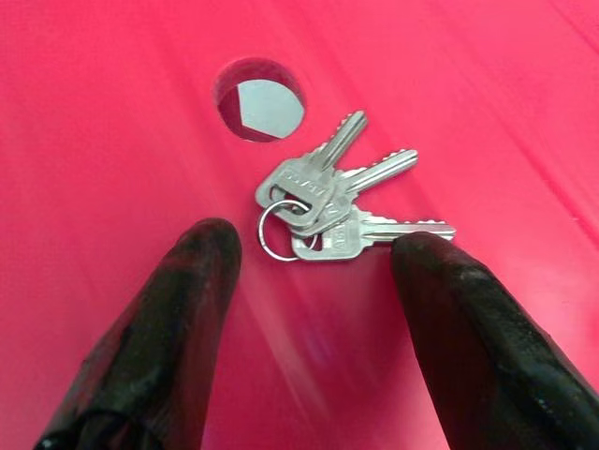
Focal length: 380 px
1. Tell me the distance between the camera and the spot at pixel x=225, y=161. (in mm)
116 millimeters.
2. Looking at this photo, what's the depth of the spot at pixel x=417, y=438, in mm?
Looks like 89 millimeters.
3. Compute the depth of the spot at pixel x=571, y=35 in camera coordinates. (in mm)
I'd say 131 millimeters.
4. The spot at pixel x=512, y=274: less than 58 millimeters from camera? (Y/N)
N
5. What's the depth of the spot at pixel x=511, y=157 in this frame, in mm?
It's roughly 117 millimeters from the lens.
6. Which lies at the greater depth: the spot at pixel x=258, y=325 or the spot at pixel x=430, y=39?
The spot at pixel x=430, y=39 sits farther back.
7. How far apart, point to point, are the spot at pixel x=430, y=39 and the spot at pixel x=511, y=157, in mm?
Straight line: 49 millimeters.
